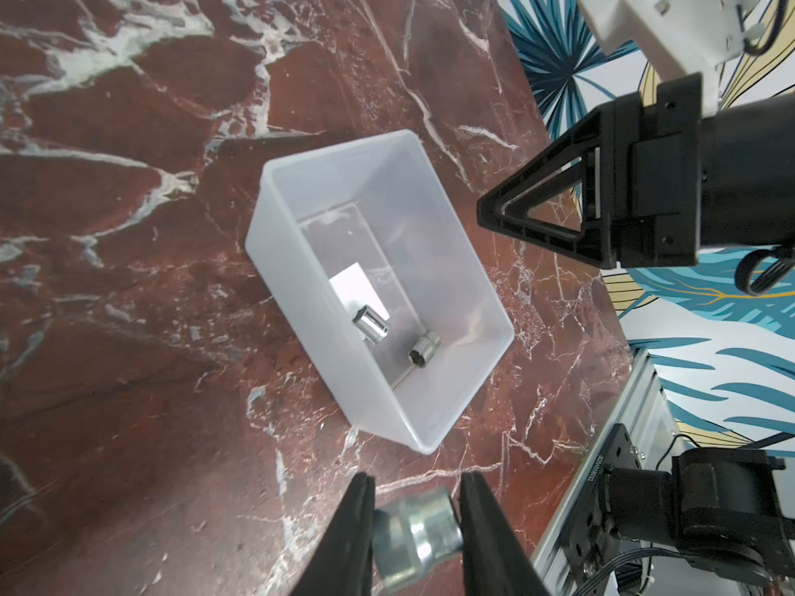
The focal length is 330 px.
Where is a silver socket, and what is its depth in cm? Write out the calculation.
Pixel: (415, 533)
Endpoints: (374, 554), (457, 521)
Apparent size = sqrt((457 - 374)^2 + (554 - 521)^2) = 89 px
Real size: about 1.9 cm
Depth = focal length * real size / apparent size = 330 * 1.9 / 89 = 7.0 cm
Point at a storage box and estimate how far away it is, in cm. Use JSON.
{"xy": [405, 205], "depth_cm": 23.5}
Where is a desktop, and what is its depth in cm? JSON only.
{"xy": [96, 361], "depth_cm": 14.6}
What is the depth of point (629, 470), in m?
0.37
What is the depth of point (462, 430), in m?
0.27
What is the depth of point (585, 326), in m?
0.47
